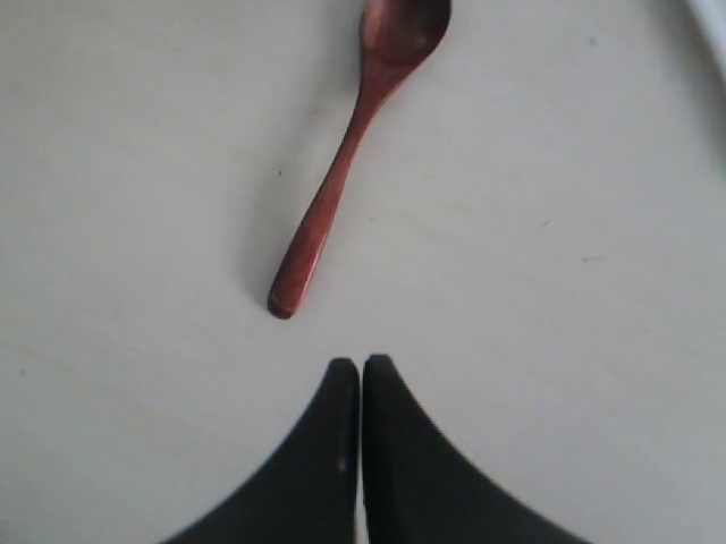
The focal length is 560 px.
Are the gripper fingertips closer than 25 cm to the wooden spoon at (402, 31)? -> yes
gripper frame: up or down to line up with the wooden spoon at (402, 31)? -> up
